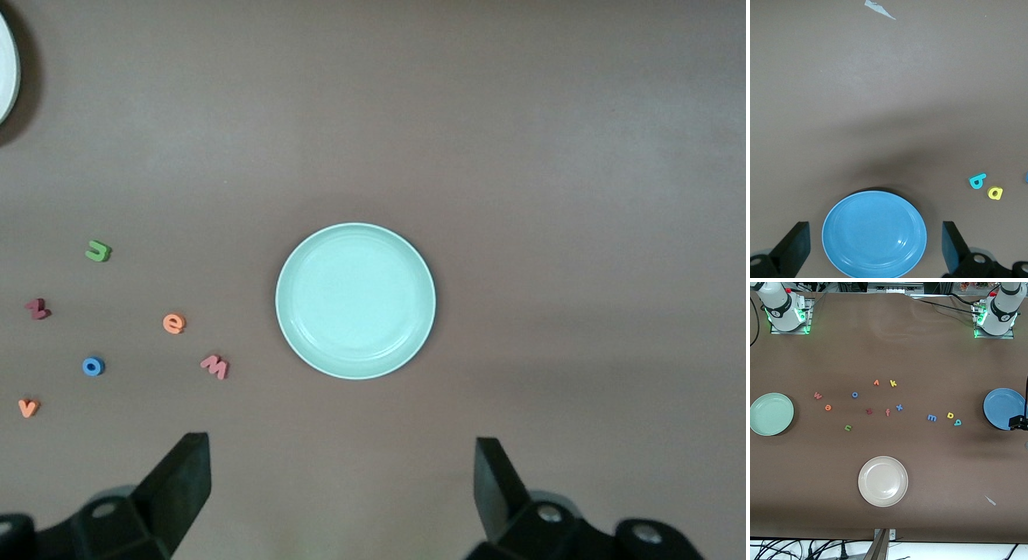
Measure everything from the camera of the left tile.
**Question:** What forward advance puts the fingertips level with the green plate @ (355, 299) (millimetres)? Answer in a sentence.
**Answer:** I'd say 418 mm.

